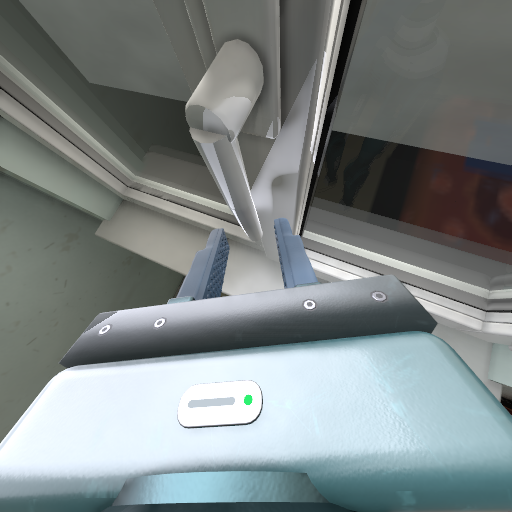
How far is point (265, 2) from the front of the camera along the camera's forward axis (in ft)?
0.20

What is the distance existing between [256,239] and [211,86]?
0.13 m

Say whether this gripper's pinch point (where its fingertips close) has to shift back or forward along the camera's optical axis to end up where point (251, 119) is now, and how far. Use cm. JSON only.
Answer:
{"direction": "back", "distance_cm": 4.9}

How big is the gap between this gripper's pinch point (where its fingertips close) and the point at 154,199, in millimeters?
519

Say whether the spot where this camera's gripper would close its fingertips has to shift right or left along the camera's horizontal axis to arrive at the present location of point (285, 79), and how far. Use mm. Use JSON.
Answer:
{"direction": "right", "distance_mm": 18}

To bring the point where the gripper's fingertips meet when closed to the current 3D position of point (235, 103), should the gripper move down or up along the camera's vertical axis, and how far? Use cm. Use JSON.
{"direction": "up", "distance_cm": 3.9}

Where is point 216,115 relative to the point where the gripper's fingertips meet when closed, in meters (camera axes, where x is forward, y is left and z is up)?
(-0.086, 0.010, 0.032)

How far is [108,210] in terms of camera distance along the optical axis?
602 millimetres

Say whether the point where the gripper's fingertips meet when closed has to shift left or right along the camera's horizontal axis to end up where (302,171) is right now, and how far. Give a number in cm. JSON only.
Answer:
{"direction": "right", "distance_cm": 3.9}

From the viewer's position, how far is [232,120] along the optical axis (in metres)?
0.07

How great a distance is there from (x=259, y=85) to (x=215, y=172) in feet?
0.13

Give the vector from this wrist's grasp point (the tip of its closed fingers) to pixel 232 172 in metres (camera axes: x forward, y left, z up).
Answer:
(-0.063, 0.007, 0.022)

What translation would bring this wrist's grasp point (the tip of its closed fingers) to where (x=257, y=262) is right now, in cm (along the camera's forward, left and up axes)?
(35.9, -0.8, -3.5)

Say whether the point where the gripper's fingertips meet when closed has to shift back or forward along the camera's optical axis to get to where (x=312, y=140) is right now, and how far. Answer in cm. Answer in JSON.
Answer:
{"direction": "back", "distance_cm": 3.2}

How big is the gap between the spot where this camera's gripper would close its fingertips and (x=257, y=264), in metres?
0.36

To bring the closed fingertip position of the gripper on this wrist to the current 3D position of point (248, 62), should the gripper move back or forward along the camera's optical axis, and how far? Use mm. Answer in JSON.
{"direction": "back", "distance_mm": 81}

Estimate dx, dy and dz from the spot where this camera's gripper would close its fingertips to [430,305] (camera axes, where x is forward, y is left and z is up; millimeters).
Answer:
(190, -321, -107)

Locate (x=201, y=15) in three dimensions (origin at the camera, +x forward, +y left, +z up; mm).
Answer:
(78, 23, 100)

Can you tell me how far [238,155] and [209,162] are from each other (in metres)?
0.01

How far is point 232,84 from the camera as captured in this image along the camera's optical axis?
68 mm
